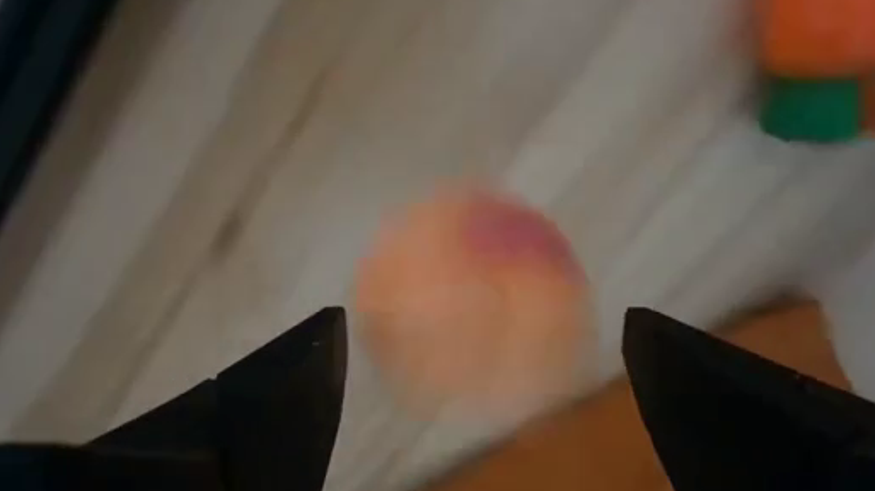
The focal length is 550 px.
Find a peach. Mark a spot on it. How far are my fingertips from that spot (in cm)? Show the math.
Where the fingertips would meet: at (489, 339), depth ≈ 11.0 cm
Peach: at (471, 290), depth ≈ 21.8 cm
Forward = object depth - fingertip depth = 21.8 - 11.0 = 10.8 cm
Right of the fingertips ≈ 0.3 cm
Down from the fingertips ≈ 0.0 cm
Distance = sqrt(forward^2 + right^2 + down^2) = sqrt(10.8^2 + 0.3^2 + 0.0^2) = 10.8 cm
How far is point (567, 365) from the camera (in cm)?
23.6
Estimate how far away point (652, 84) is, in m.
0.191
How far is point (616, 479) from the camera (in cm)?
25.4
